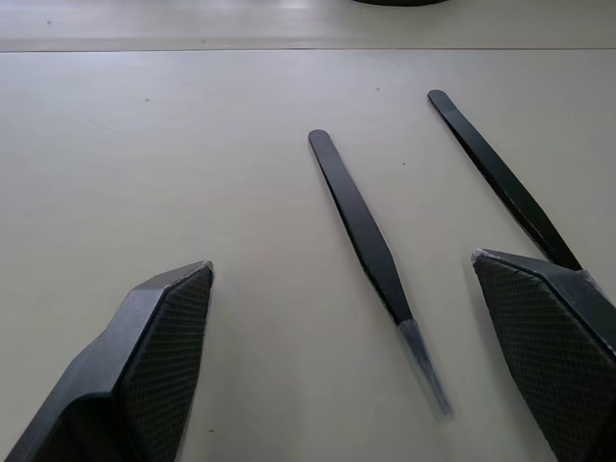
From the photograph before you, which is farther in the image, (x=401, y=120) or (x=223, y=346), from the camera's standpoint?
(x=401, y=120)

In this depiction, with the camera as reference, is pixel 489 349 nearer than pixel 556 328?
No

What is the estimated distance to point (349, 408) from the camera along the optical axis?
84mm

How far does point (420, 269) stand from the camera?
106 mm

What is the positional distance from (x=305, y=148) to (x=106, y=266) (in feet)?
0.244

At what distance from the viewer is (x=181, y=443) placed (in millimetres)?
77

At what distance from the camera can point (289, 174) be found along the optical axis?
0.129 m

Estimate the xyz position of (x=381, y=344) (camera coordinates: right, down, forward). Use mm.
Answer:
(18, 27, 93)

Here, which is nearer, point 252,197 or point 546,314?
point 546,314

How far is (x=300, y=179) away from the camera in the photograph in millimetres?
128

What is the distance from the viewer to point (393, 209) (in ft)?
0.394

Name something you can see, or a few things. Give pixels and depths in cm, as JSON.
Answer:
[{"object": "tweezers", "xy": [371, 247], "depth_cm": 10.7}]

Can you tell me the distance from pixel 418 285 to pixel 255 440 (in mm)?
55

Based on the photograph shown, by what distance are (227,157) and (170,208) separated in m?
0.028

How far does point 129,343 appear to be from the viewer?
0.062 metres

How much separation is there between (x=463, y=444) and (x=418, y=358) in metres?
0.019

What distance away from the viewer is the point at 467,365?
8.8 centimetres

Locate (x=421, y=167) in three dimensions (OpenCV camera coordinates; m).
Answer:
(0.039, -0.022, 0.132)
